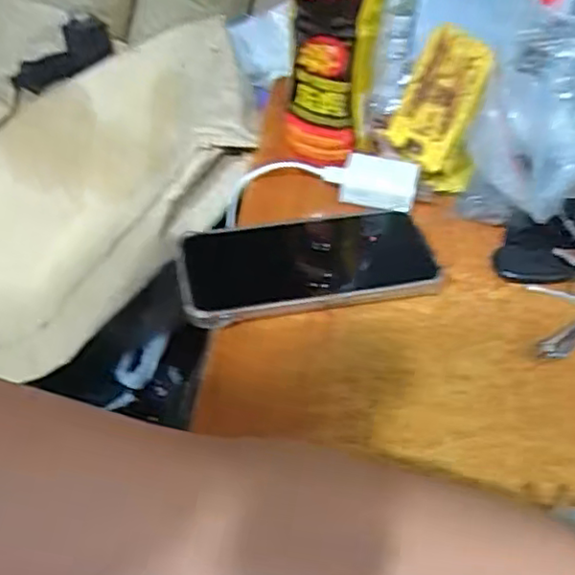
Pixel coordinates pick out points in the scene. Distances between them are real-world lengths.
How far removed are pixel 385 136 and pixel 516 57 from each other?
0.13m

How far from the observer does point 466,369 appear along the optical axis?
0.36m

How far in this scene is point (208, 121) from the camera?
673mm

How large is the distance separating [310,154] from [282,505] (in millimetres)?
363

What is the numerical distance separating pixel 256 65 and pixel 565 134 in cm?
42.7

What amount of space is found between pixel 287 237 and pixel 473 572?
416 mm

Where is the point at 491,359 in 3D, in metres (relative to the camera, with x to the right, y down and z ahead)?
(0.128, 0.047, 0.371)

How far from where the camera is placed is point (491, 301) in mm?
414

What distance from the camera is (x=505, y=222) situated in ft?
1.50

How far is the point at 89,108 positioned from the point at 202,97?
6.26 inches

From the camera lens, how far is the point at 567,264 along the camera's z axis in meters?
0.43

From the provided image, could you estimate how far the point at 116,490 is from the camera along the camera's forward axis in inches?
7.09

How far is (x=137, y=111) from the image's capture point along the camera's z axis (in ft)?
2.53

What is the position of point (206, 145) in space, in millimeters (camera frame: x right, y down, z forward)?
(-74, -129, 660)

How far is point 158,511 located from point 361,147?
378 millimetres

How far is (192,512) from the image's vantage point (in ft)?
0.61

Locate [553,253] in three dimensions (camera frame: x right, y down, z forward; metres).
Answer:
(0.190, -0.020, 0.432)

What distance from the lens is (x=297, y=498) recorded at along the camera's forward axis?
196 millimetres
